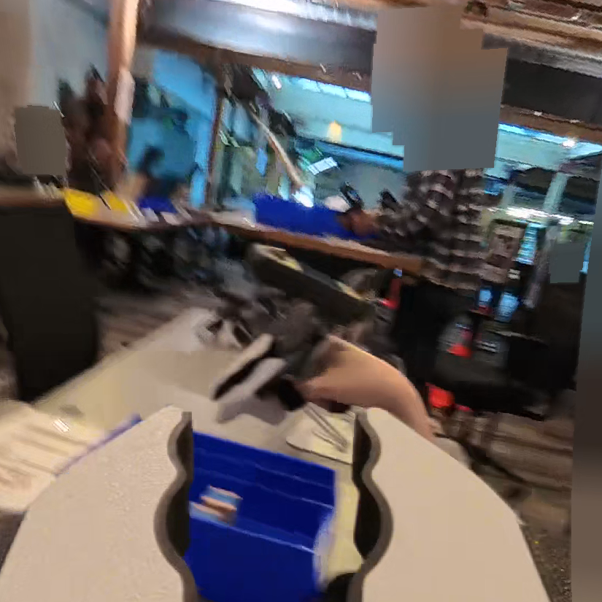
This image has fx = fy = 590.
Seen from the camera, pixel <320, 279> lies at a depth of 0.57 m.
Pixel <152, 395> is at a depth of 1.26 m.
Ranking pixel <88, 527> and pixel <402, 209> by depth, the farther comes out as pixel <402, 209>.
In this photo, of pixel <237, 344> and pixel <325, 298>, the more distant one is pixel <237, 344>.
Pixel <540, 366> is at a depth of 2.52 m.
